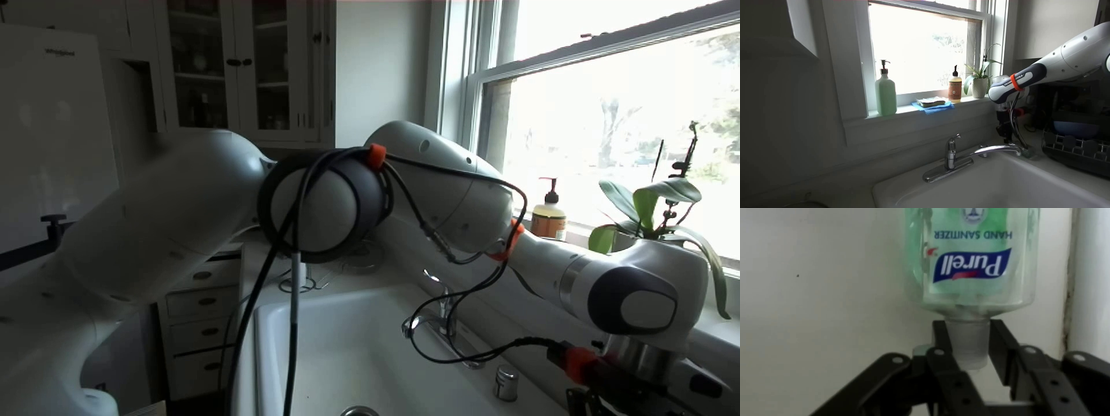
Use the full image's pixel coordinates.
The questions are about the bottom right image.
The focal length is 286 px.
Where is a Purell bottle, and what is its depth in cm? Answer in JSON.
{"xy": [973, 242], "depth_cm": 13.5}
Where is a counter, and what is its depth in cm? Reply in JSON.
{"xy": [781, 301], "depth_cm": 19.9}
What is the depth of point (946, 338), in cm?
14.3
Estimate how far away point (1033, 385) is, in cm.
9.9
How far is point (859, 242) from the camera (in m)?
0.191
